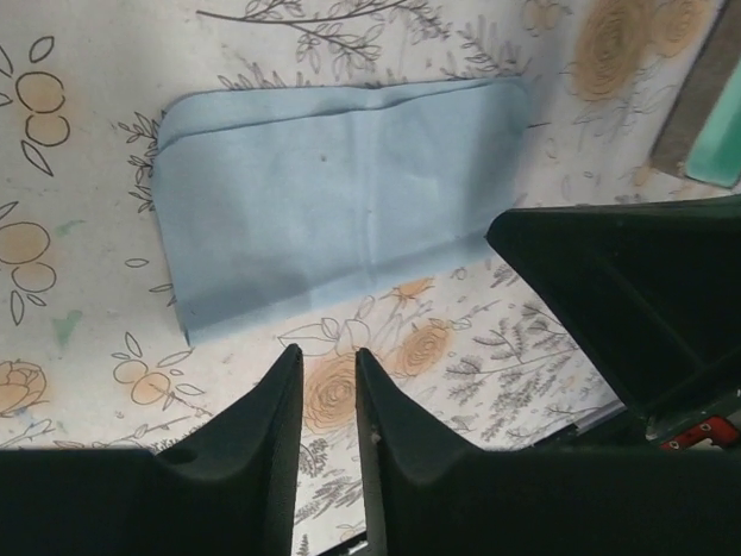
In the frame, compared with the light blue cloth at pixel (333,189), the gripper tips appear lower.
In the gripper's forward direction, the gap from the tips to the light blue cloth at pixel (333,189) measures 4.7 centimeters.
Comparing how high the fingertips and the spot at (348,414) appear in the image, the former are higher.
